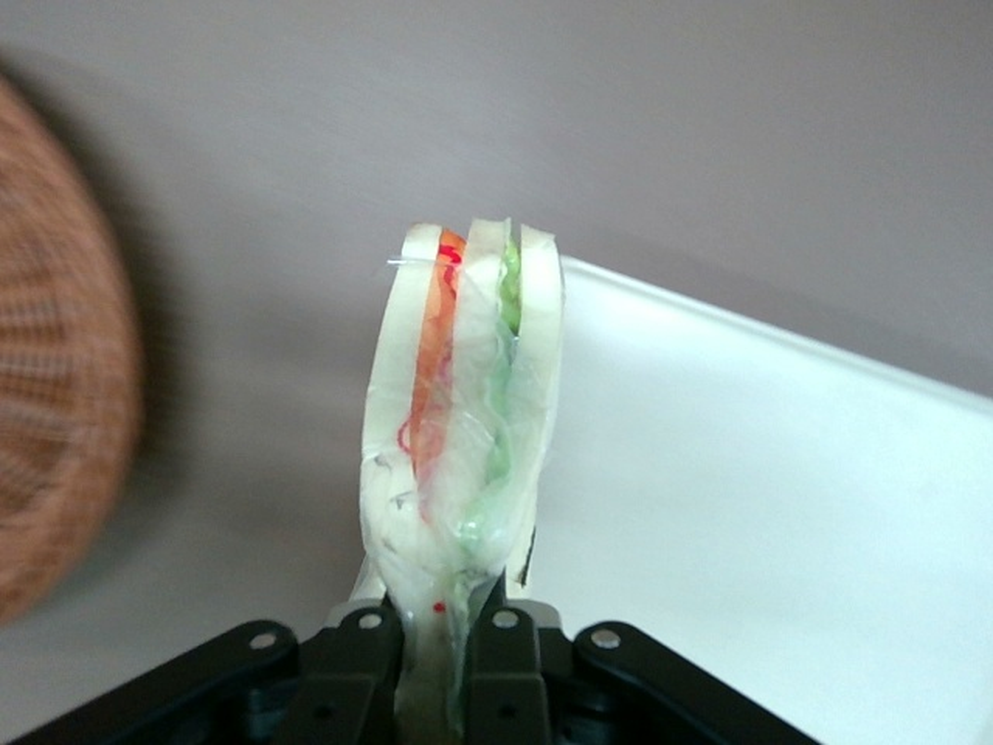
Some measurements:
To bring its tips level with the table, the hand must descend 142 mm.
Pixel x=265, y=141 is 0 mm above the table.
